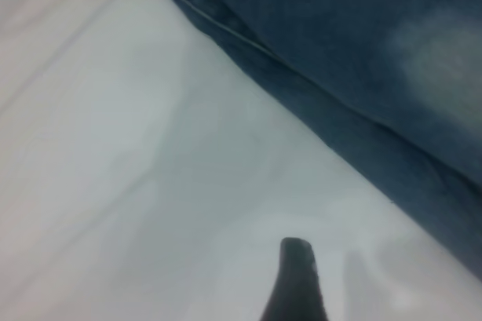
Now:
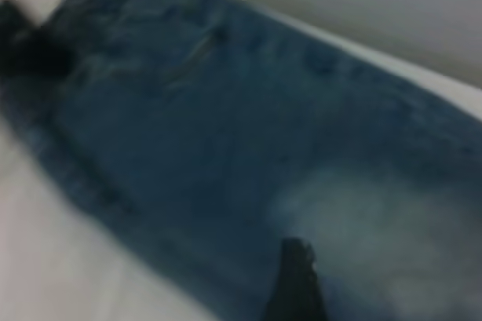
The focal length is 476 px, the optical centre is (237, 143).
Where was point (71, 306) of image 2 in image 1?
[179, 112]
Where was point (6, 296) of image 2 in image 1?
[123, 96]
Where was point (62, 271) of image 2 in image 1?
[172, 82]
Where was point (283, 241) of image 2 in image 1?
[383, 82]
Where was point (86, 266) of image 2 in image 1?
[194, 81]
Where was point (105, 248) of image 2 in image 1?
[211, 67]
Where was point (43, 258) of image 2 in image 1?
[156, 69]
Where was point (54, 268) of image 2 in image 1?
[165, 78]
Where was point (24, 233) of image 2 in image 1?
[139, 44]
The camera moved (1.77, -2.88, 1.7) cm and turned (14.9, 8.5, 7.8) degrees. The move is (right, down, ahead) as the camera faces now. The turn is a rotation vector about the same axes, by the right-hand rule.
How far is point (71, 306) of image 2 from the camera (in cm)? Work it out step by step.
Match in image 1: (179, 112)
Lens distortion: small
Corrected for the turn = (179, 112) rotated by (-14.9, -8.5, -7.8) degrees = (108, 252)
Disparity in y = 252 - 306 = -54 px
Pixels from centre = 252 - 143 = 109 px
Depth = (focal length * move down - pixels from centre * move ahead) / disparity = (476 * (-2.88) - 109 * 1.7) / (-54) = (-1370.88 - 185.3) / (-54) = -1556.18 / (-54) = 28.8 cm
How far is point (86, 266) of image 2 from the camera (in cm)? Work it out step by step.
Match in image 1: (194, 81)
Lens distortion: small
Corrected for the turn = (194, 81) rotated by (-14.9, -8.5, -7.8) degrees = (121, 217)
Disparity in y = 217 - 266 = -49 px
Pixels from centre = 217 - 143 = 74 px
Depth = (focal length * move down - pixels from centre * move ahead) / disparity = (476 * (-2.88) - 74 * 1.7) / (-49) = (-1370.88 - 125.8) / (-49) = -1496.68 / (-49) = 30.5 cm
